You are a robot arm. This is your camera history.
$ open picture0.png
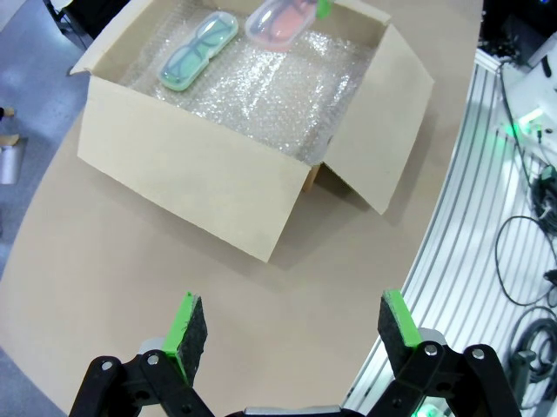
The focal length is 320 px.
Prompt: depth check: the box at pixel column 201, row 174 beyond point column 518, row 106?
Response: no

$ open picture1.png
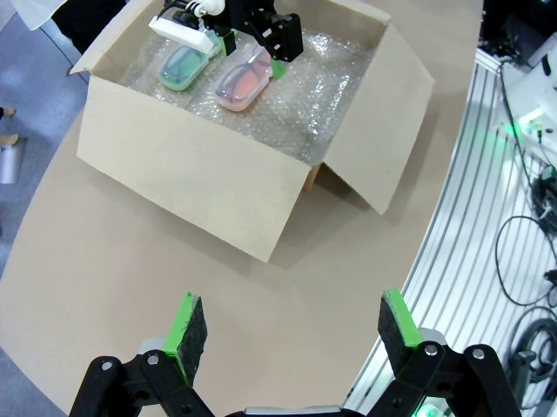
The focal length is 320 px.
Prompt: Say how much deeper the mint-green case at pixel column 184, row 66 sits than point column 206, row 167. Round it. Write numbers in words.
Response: seven centimetres

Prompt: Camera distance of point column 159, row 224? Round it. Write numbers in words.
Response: forty-two centimetres

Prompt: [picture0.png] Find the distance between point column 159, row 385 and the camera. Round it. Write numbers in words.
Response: eight centimetres

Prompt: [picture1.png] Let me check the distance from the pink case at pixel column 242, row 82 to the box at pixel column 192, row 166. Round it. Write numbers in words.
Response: seventeen centimetres

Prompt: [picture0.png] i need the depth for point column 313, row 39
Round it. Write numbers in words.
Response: forty-six centimetres

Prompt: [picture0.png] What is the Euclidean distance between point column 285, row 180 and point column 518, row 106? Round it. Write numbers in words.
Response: sixty-five centimetres

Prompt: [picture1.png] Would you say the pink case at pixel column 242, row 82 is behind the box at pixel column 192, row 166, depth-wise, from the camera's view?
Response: yes

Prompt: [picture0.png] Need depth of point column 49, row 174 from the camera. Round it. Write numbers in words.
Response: forty-four centimetres

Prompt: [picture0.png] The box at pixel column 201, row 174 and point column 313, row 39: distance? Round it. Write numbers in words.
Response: thirty centimetres

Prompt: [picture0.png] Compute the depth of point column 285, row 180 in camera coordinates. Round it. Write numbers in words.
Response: thirty-five centimetres

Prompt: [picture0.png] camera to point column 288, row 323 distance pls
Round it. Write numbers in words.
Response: thirty-nine centimetres

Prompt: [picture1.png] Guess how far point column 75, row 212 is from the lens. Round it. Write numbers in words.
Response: forty-two centimetres

